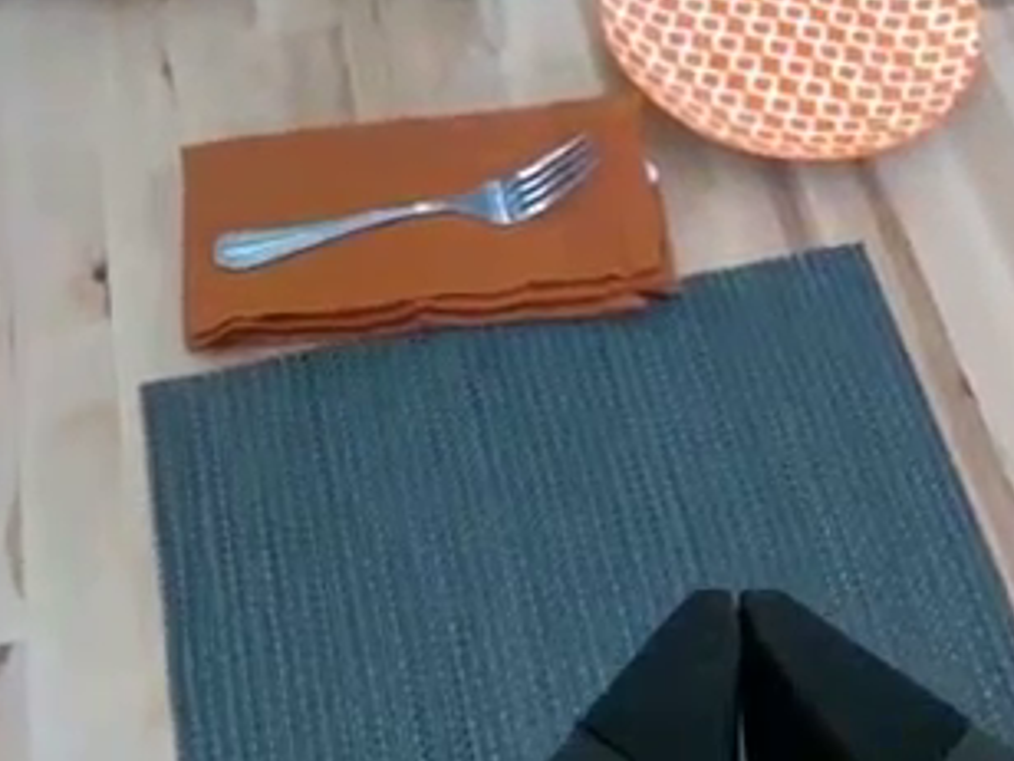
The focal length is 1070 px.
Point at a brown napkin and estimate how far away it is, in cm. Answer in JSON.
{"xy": [423, 225], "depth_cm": 52.5}
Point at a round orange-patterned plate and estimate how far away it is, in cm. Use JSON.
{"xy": [788, 18], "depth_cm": 59.7}
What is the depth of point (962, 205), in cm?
56.2
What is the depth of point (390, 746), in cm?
43.2
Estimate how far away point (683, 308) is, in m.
0.525
